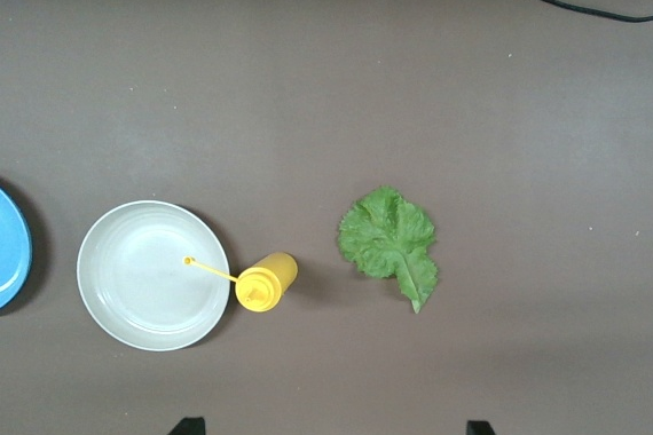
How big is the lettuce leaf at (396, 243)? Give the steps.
Actual size: about 14.6 cm
Edge pixels: (348, 209), (438, 274)
Size in the image = sqrt((438 - 348)^2 + (274 - 209)^2) = 111 px
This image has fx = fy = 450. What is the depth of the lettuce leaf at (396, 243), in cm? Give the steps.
Distance from the camera = focal length * actual size / size in the image = 450 * 14.6 / 111 = 59.2 cm
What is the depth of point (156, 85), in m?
0.557
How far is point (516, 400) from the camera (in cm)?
62.3
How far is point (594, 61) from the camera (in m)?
0.558
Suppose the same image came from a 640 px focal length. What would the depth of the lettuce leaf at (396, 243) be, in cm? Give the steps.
Distance from the camera = focal length * actual size / size in the image = 640 * 14.6 / 111 = 84.2 cm
